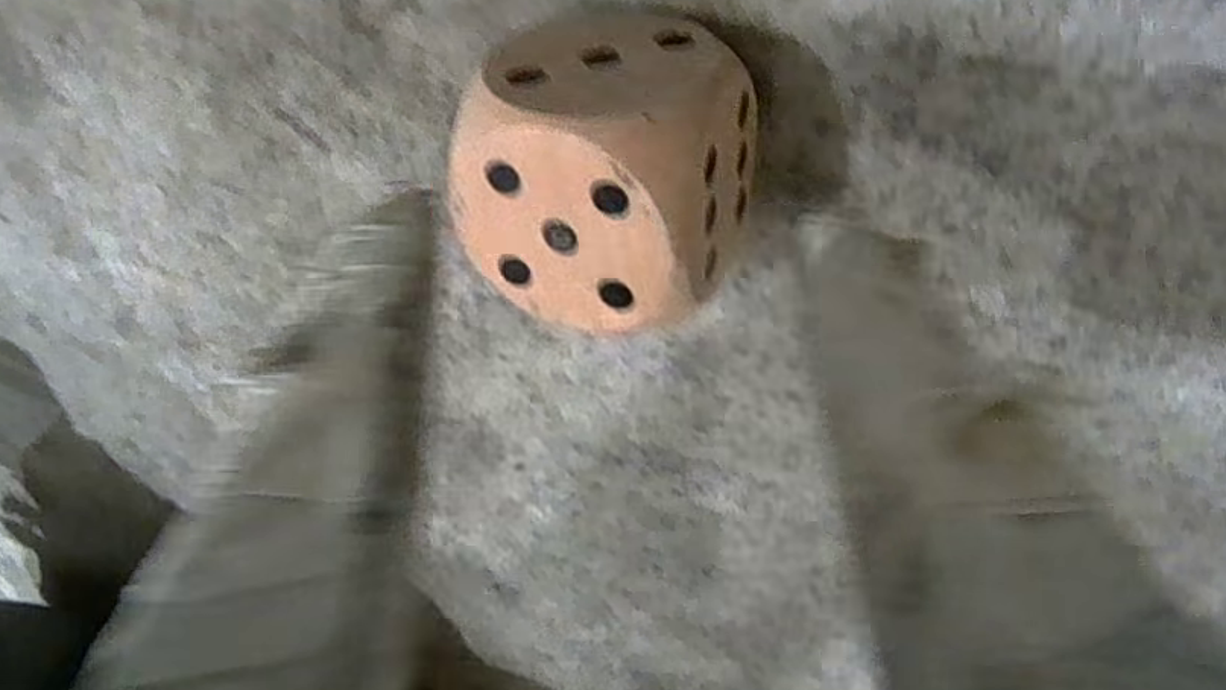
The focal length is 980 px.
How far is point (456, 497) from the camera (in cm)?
35.0
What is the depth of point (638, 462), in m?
0.29
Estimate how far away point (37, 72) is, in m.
0.30
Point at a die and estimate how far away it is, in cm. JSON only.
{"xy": [597, 169], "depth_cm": 17.1}
